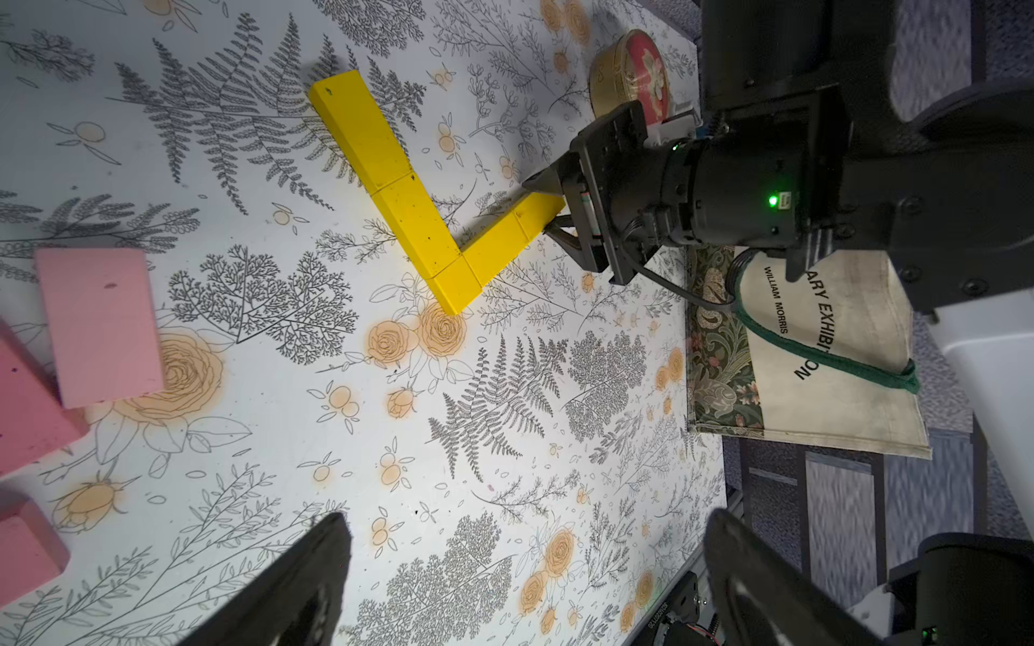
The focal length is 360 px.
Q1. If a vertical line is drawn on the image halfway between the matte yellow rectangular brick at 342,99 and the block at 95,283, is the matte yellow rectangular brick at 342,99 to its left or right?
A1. Right

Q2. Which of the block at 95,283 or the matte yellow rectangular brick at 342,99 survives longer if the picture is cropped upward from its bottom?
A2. The matte yellow rectangular brick

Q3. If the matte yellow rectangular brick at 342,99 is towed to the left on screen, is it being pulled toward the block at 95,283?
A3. Yes

